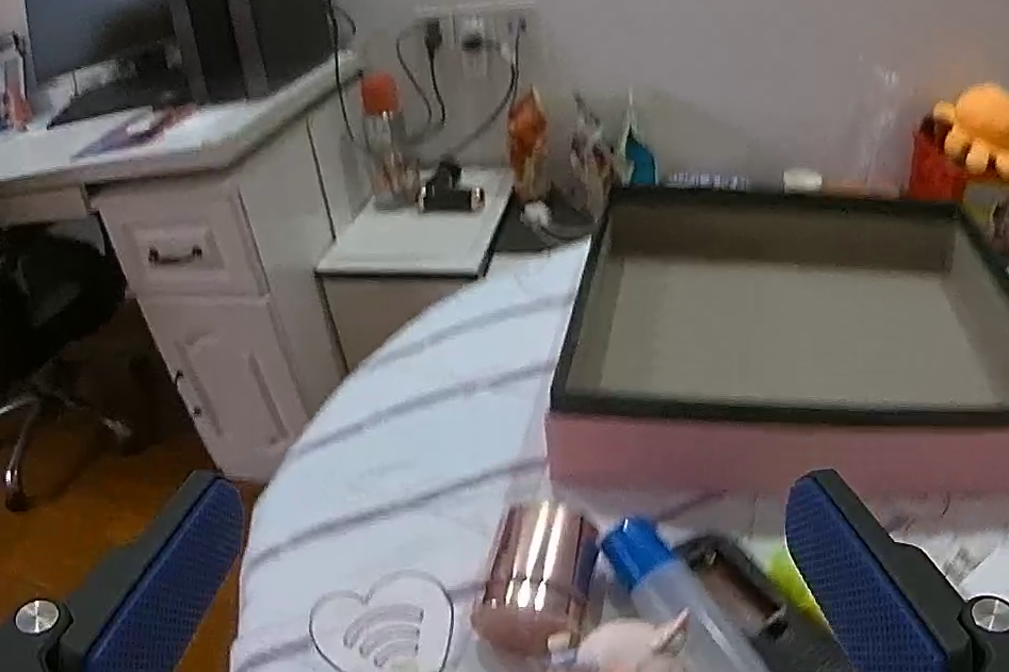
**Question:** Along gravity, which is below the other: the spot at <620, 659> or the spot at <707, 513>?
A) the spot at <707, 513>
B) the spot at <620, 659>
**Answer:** A) the spot at <707, 513>

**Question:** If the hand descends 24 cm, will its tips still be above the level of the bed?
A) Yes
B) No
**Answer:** B) No

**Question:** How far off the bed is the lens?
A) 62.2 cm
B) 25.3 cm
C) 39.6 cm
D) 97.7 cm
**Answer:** B) 25.3 cm

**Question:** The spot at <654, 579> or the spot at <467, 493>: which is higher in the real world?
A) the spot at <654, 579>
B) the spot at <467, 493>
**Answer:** A) the spot at <654, 579>

